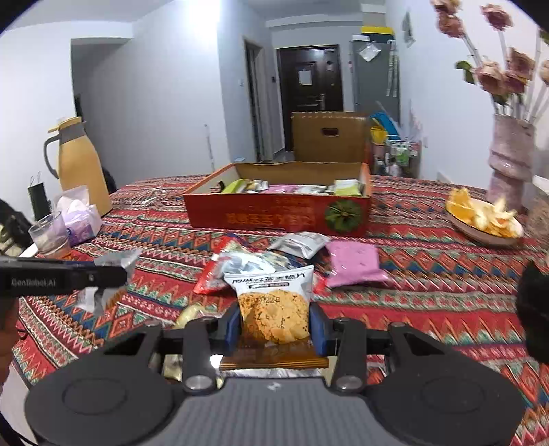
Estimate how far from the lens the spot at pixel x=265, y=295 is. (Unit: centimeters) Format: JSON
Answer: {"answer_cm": 13.6}
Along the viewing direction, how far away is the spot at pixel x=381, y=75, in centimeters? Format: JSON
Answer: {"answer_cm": 223.8}
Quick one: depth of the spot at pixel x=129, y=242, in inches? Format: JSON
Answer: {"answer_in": 17.9}
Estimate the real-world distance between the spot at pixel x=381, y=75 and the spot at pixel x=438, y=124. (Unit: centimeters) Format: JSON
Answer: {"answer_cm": 157.0}
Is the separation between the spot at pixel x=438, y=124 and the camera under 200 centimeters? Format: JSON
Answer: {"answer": true}
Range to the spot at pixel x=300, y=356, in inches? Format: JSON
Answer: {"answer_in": 4.4}
